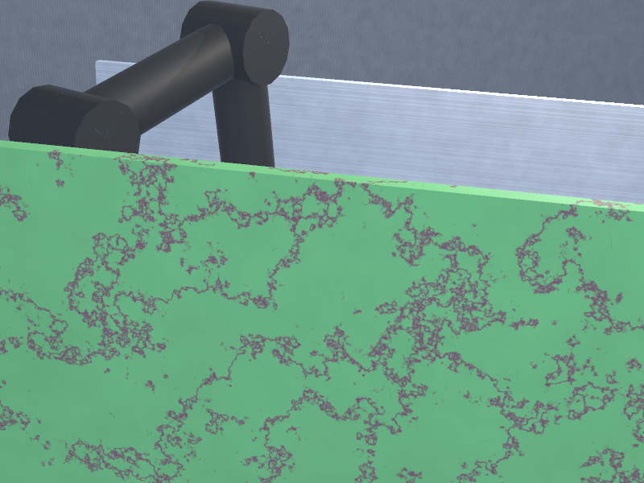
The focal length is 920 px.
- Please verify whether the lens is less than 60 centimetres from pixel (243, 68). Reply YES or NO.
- NO
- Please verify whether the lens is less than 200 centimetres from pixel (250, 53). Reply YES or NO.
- YES
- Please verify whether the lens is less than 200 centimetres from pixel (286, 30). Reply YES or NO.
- YES
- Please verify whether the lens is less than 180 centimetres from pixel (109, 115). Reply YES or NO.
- YES
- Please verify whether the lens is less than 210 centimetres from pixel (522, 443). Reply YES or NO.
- YES
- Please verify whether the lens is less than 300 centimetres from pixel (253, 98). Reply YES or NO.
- YES
